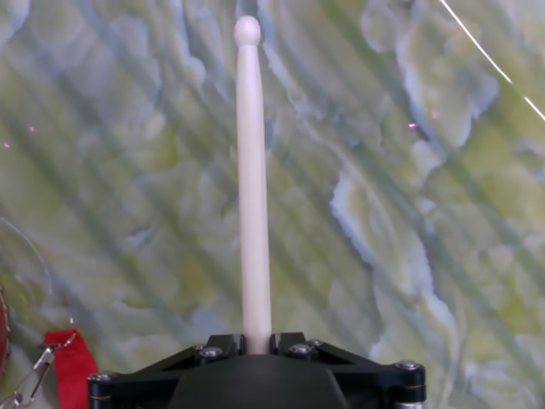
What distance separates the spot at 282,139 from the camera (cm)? 32.3 centimetres
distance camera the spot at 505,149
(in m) 0.328 metres
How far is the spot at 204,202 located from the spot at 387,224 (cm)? 11.6 centimetres
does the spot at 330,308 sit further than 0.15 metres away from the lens Yes
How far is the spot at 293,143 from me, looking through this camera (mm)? 323 millimetres
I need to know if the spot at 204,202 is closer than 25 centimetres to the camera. No
